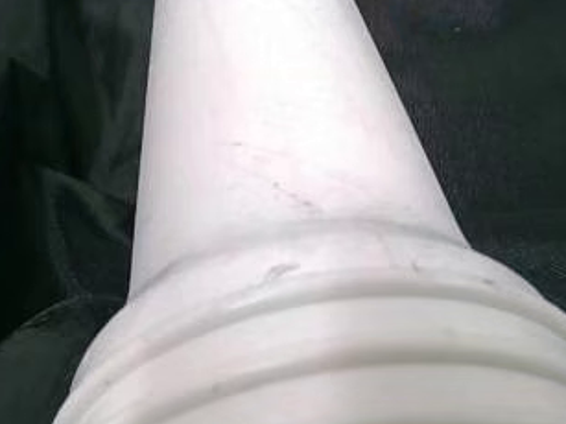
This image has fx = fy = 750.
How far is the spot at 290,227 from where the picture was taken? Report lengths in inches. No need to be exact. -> 3 in
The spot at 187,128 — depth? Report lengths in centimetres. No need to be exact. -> 9 cm
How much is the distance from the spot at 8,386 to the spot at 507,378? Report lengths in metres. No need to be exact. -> 0.04 m
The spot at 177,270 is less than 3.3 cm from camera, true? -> no
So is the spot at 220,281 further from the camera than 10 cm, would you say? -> no
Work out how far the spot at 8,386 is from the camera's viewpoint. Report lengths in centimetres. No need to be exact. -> 7 cm
